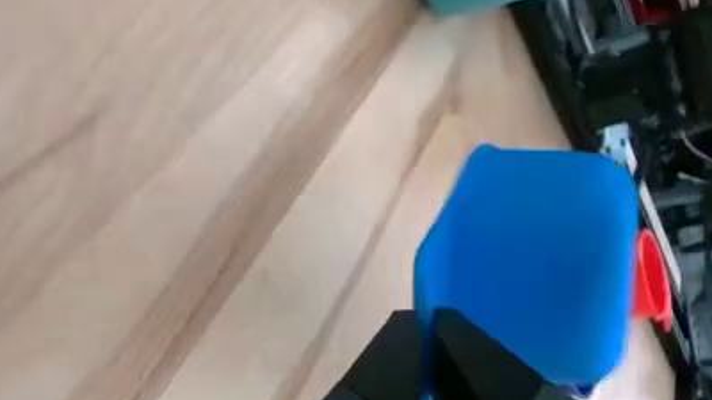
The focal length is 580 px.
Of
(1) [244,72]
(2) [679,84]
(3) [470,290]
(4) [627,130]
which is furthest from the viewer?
(4) [627,130]

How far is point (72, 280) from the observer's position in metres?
0.150

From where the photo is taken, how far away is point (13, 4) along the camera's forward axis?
156 mm

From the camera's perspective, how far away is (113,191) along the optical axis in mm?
165

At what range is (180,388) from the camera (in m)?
0.167

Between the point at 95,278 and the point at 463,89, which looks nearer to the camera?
the point at 95,278

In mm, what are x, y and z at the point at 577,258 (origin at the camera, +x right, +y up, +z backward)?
(45, -12, -116)

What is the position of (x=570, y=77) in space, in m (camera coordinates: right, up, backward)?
(0.172, 0.098, -0.467)

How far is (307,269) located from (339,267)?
1.8cm

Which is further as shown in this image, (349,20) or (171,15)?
(349,20)

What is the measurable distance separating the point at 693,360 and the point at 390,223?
0.535 m

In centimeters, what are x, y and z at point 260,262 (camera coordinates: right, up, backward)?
(-3.3, -2.2, -20.2)

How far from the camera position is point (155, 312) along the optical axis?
0.546 feet

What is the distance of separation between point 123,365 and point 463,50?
0.935 feet

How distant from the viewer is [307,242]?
0.730 ft

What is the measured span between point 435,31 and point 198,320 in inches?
9.21

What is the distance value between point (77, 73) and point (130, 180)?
0.109 ft

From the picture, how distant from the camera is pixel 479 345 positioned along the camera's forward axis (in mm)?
85

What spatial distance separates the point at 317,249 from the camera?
22.6 centimetres

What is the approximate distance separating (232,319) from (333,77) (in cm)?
12.0

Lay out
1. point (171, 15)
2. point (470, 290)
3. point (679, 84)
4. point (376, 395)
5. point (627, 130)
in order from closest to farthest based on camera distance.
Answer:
point (376, 395) → point (470, 290) → point (171, 15) → point (679, 84) → point (627, 130)

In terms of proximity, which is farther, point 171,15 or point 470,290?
point 171,15

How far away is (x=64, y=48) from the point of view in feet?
0.539
